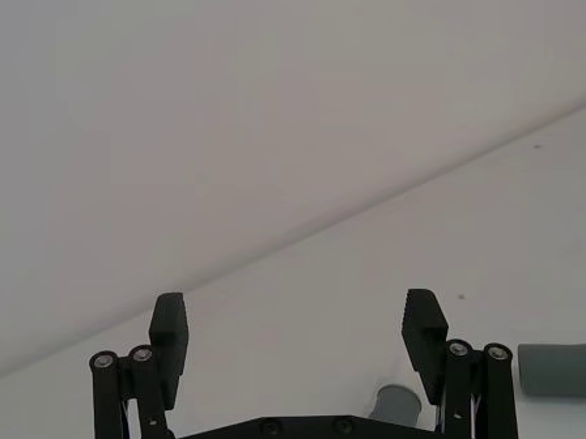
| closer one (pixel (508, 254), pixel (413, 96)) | pixel (508, 254) |
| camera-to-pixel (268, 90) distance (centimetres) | 39 |
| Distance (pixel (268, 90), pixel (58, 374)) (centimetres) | 25 |
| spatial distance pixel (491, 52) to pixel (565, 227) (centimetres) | 19 |
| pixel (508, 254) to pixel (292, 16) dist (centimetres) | 24 |
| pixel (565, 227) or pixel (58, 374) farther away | pixel (565, 227) |
